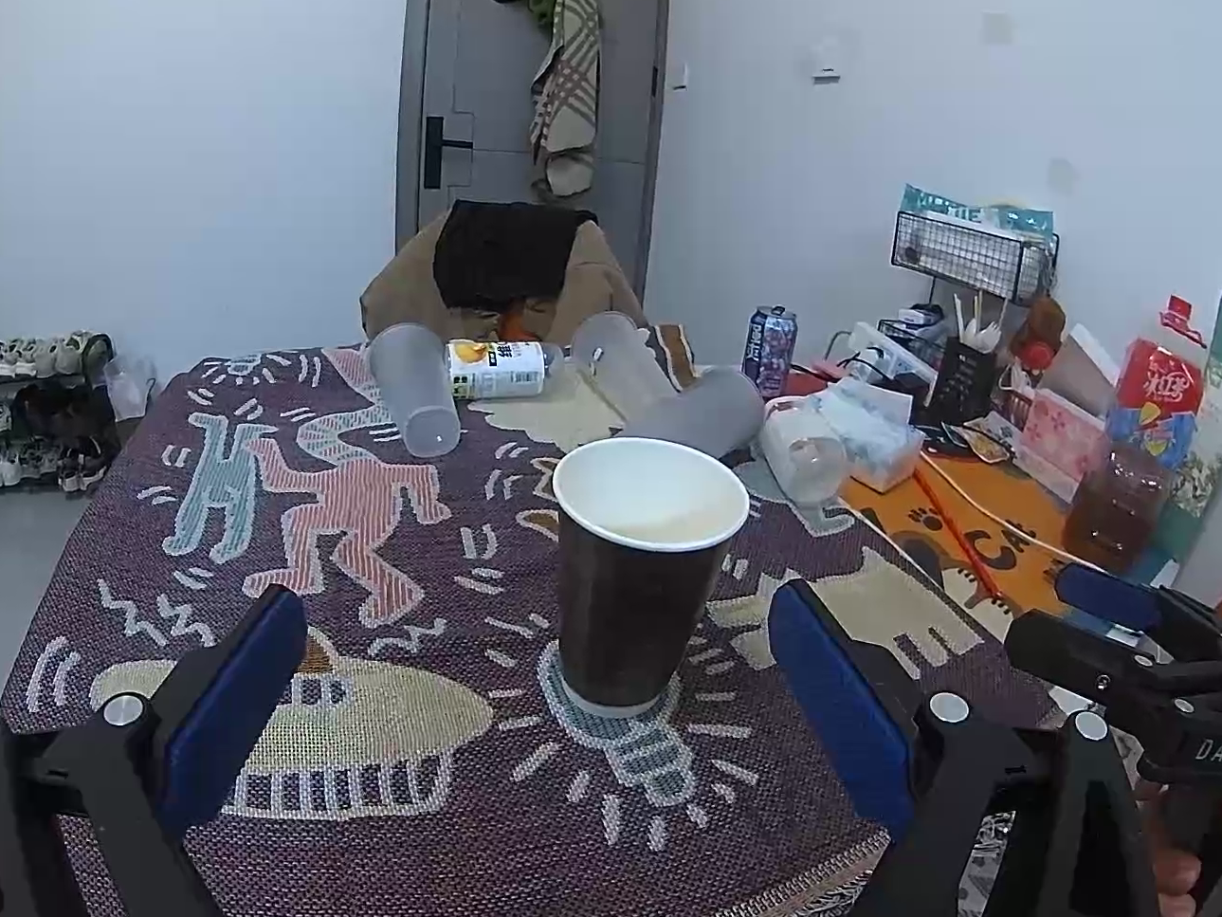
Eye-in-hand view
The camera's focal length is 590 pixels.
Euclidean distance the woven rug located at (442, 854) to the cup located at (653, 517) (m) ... 0.19
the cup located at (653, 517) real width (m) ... 0.07
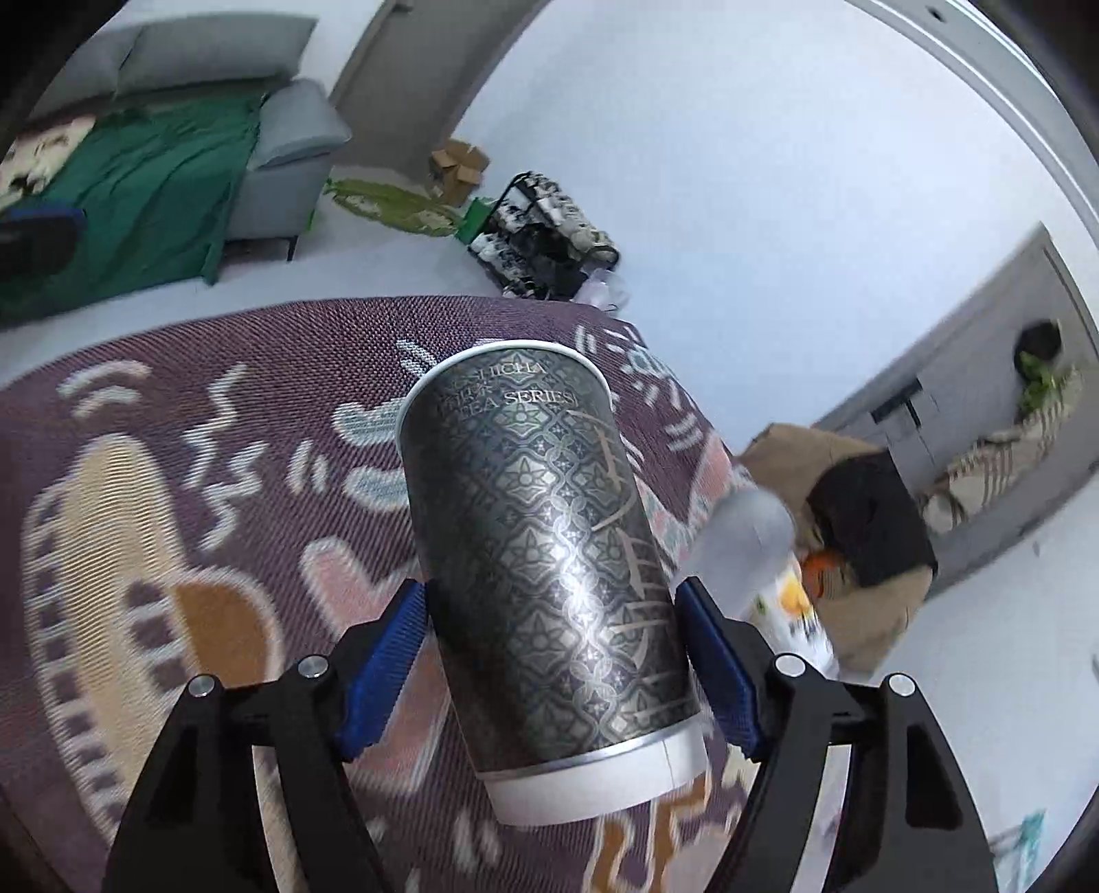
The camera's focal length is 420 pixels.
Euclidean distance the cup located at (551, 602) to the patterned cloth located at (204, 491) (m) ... 0.18
